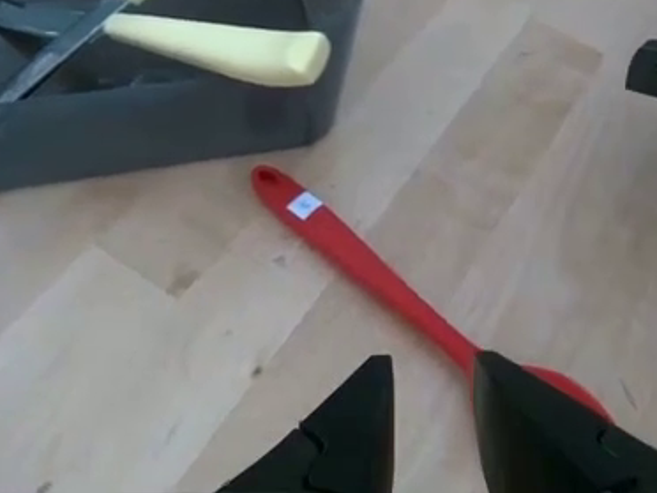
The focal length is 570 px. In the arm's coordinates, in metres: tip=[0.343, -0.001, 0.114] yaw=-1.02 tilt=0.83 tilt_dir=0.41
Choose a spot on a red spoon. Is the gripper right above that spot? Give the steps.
Red spoon: at (371, 276)
Where the gripper would land: (354, 465)
Gap right in the image ~ 0.005 m
Gap up in the image ~ 0.075 m
Image right, in the arm's axes = (cos(yaw), sin(yaw)) = (cos(-1.02), sin(-1.02)) = (0.523, -0.852)
Image up, in the arm's axes = (-sin(yaw), cos(yaw)) = (0.852, 0.523)
Move = gap right * image right + gap up * image up = 0.005 * (0.523, -0.852) + 0.075 * (0.852, 0.523) = (0.067, 0.035) m
Goal = tip + move = (0.343, -0.001) + (0.067, 0.035) = (0.410, 0.034) m
Distance to move = sqrt(0.067**2 + 0.035**2) = 0.076 m
Lined up (within 0.02 m)? 0.076 >= 0.02, so no
